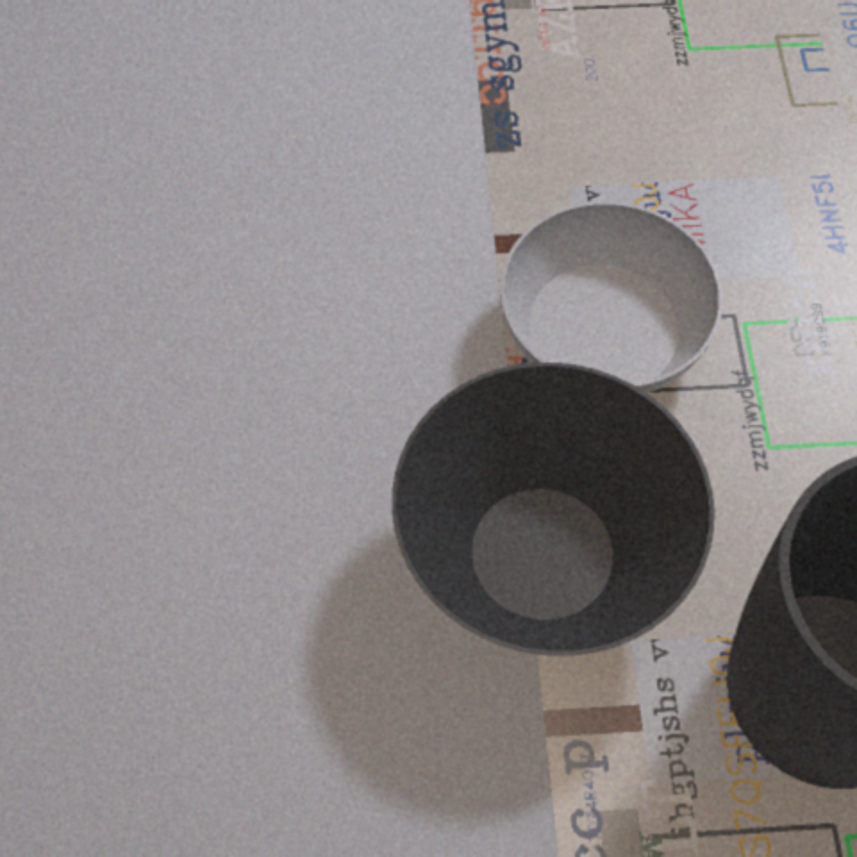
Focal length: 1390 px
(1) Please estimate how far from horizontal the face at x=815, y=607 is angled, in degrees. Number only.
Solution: 0
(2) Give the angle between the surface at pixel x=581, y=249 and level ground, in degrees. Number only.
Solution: 57
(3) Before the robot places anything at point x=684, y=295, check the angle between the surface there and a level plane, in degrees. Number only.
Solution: 57
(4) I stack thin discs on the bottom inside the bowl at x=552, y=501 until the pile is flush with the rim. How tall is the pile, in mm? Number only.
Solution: 52
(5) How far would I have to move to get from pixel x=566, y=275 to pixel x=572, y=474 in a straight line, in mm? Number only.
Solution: 107
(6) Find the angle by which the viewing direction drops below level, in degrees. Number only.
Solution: 62
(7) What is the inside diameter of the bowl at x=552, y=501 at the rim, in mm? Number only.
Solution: 122
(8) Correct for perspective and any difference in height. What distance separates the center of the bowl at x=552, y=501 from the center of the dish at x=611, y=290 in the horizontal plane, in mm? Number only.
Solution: 116
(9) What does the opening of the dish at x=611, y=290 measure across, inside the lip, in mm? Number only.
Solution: 94
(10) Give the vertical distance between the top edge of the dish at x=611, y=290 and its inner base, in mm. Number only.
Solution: 30
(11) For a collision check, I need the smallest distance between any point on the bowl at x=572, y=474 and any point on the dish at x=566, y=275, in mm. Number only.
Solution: 14
